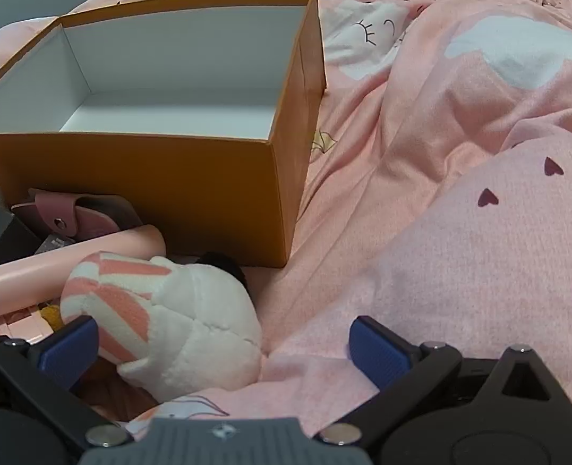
<question>Depth of the spot at pixel 338,140 minus depth of the spot at pixel 10,256, in cm?</question>
<answer>11.7 centimetres.</answer>
<question>What distance is there between the plush located at 173,315 and the spot at pixel 338,140, in cm?</question>
<answer>23.2 centimetres.</answer>
<question>How far into the scene is the spot at pixel 477,94, counting from the camera, in cm?</question>
<answer>24.8 centimetres.</answer>
<question>distance camera the plush located at 173,315
(in cm)</question>
<answer>18.1 centimetres.</answer>
<question>Along the viewing direction, how far away is the spot at pixel 362,213, in cm?</question>
<answer>25.7 centimetres.</answer>
<question>What is the depth separation between the spot at pixel 518,331 and the spot at pixel 382,282, the farther of the two, in cm?</question>
<answer>5.5 centimetres.</answer>
